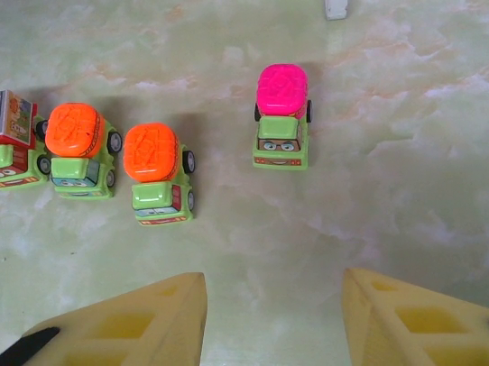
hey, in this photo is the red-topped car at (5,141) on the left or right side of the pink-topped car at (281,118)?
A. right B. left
B
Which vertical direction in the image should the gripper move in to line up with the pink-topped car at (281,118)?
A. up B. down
A
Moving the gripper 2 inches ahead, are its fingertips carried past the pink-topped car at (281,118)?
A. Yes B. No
B
